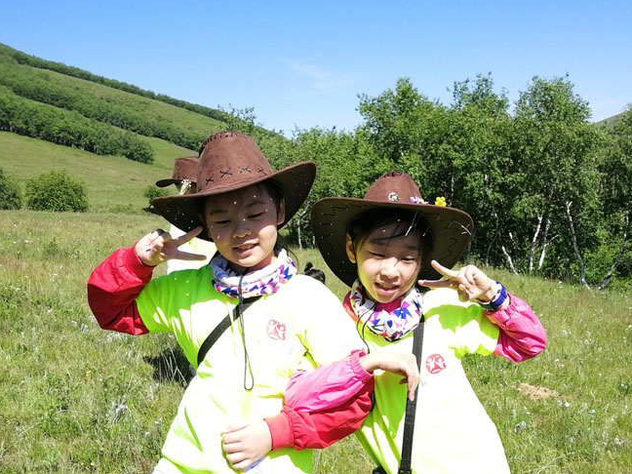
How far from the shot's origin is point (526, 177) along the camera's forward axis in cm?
5167

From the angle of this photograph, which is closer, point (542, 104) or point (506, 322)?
point (506, 322)

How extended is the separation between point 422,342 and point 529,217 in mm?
53157

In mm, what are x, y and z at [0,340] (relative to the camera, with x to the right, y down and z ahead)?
(-4014, 1328, 7431)

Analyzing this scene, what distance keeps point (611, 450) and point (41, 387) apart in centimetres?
599

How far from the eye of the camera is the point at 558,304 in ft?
46.3

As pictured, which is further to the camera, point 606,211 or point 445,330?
point 606,211

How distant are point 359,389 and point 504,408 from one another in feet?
16.6

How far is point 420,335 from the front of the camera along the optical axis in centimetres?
272

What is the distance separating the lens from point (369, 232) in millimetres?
2855

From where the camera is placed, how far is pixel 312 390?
7.90ft

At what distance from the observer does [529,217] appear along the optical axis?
2098 inches

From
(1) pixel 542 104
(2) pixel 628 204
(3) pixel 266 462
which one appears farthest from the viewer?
(1) pixel 542 104

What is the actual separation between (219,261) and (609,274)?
50.7m

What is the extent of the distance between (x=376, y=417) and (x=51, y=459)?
3.51 m

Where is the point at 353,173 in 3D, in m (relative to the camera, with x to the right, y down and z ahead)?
(3.42, -5.71, 53.93)

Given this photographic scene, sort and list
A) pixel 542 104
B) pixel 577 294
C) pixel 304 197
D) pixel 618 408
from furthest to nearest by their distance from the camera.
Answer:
pixel 542 104, pixel 577 294, pixel 618 408, pixel 304 197

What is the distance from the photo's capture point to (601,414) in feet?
22.1

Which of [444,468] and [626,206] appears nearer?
[444,468]

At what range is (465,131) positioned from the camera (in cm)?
5276

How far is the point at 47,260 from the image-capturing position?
43.4 feet

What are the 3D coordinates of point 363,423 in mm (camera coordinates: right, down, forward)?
(228, 901, 2774)

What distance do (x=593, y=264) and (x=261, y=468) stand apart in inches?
2559
